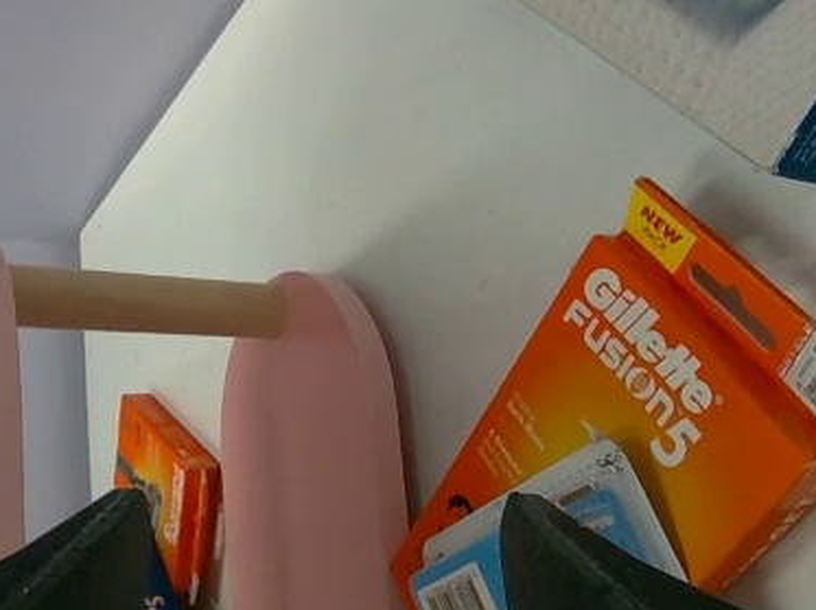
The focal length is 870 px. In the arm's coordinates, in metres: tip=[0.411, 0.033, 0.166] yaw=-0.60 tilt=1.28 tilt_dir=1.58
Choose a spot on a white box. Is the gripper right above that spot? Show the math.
White box: at (803, 77)
Spot straight below the gripper: (805, 469)
Gap right in the picture: about 0.009 m
Gap up in the picture: about 0.096 m
Picture right, in the arm's axes = (cos(yaw), sin(yaw)) = (cos(-0.60), sin(-0.60)) = (0.825, -0.565)
Picture up, in the arm's axes = (-sin(yaw), cos(yaw)) = (0.565, 0.825)
Move = gap right * picture right + gap up * picture up = 0.009 * (0.825, -0.565) + 0.096 * (0.565, 0.825) = (0.062, 0.074) m
Goal = tip + move = (0.411, 0.033) + (0.062, 0.074) = (0.473, 0.107) m
Distance to move = sqrt(0.062^2 + 0.074^2) = 0.097 m
Lined up (within 0.02 m)? 0.097 >= 0.02, so no
